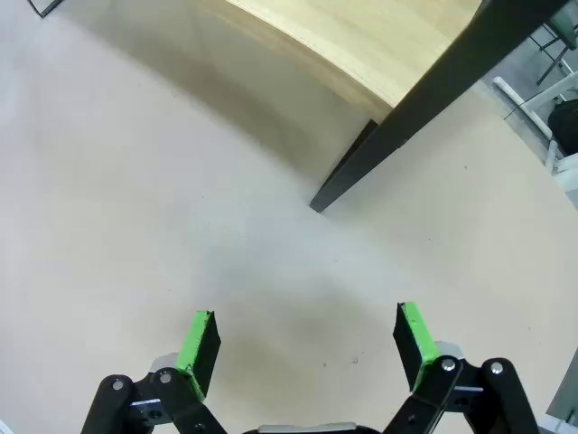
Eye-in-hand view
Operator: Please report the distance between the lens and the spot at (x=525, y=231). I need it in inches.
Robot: 11.1in
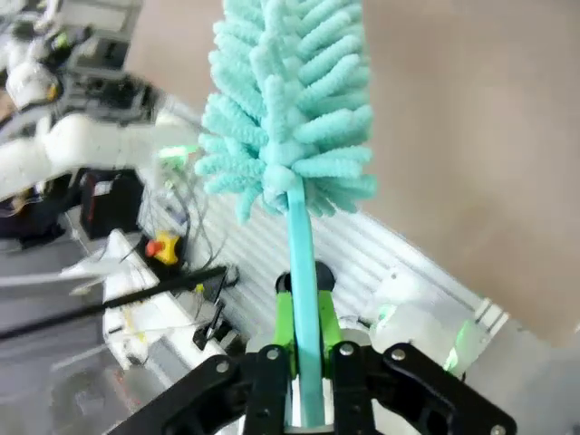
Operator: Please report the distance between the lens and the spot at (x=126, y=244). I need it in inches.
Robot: 37.9in
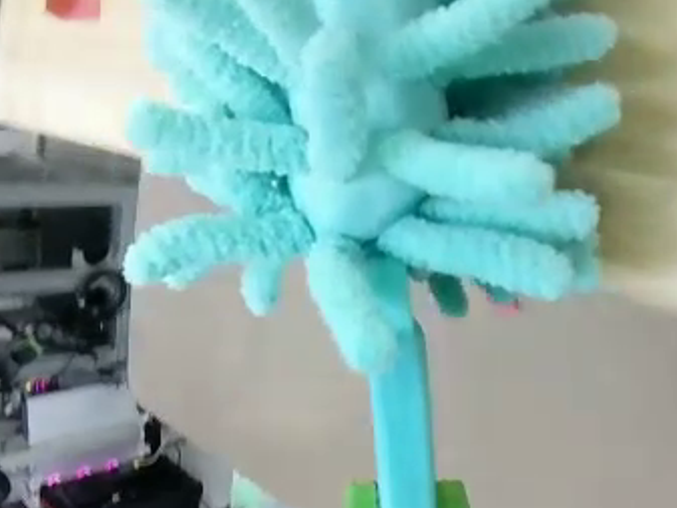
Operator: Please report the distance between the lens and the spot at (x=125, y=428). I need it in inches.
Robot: 91.2in
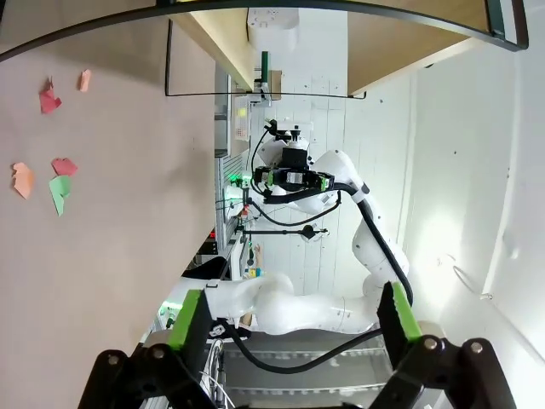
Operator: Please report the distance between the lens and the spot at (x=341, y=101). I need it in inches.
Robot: 133.5in
